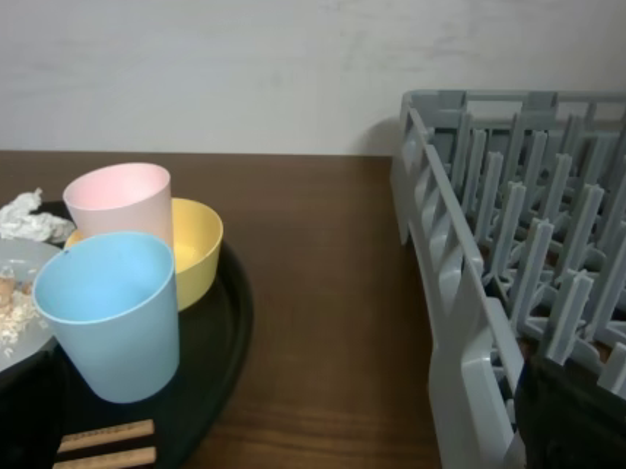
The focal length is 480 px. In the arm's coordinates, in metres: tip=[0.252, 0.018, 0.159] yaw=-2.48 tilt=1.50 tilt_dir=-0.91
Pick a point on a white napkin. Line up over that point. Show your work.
White napkin: at (12, 222)
Spot straight below the gripper: below the picture
Offset right in the picture ≈ -0.262 m
Offset up in the picture ≈ 0.304 m
Picture right, in the arm's axes = (cos(yaw), sin(yaw)) = (cos(-2.48), sin(-2.48)) = (-0.789, -0.614)
Picture up, in the arm's axes = (-sin(yaw), cos(yaw)) = (0.614, -0.789)
Move = offset right · picture right + offset up · picture up = -0.262 · (-0.789, -0.614) + 0.304 · (0.614, -0.789) = (0.393, -0.079) m
New position = tip + move = (0.252, 0.018) + (0.393, -0.079) = (0.645, -0.061) m
Length of the move = √(0.393² + (-0.079)²) = 0.401 m
Lined up before moving (within 0.02 m)? 0.401 ≥ 0.02, so no
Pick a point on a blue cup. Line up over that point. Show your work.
Blue cup: at (104, 284)
Spot straight below the gripper: below the picture
Offset right in the picture ≈ -0.123 m
Offset up in the picture ≈ 0.173 m
Picture right, in the arm's axes = (cos(yaw), sin(yaw)) = (cos(-2.48), sin(-2.48)) = (-0.789, -0.614)
Picture up, in the arm's axes = (-sin(yaw), cos(yaw)) = (0.614, -0.789)
Move = offset right · picture right + offset up · picture up = -0.123 · (-0.789, -0.614) + 0.173 · (0.614, -0.789) = (0.203, -0.061) m
New position = tip + move = (0.252, 0.018) + (0.203, -0.061) = (0.455, -0.043) m
Length of the move = √(0.203² + (-0.061)²) = 0.212 m
Lined up before moving (within 0.02 m)? 0.212 ≥ 0.02, so no
